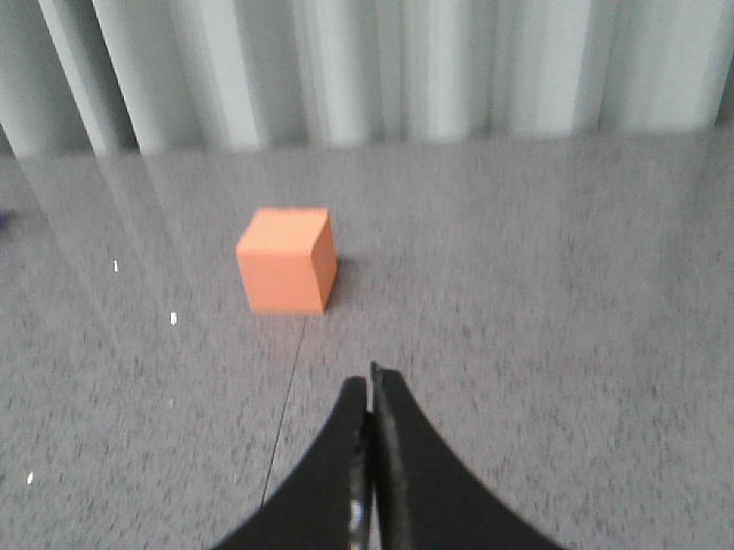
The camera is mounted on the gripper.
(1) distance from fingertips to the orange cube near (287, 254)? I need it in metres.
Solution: 0.312m
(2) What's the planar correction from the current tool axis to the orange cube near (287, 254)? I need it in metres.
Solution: left: 0.062m, down: 0.072m
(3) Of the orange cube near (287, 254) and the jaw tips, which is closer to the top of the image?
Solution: the orange cube near (287, 254)
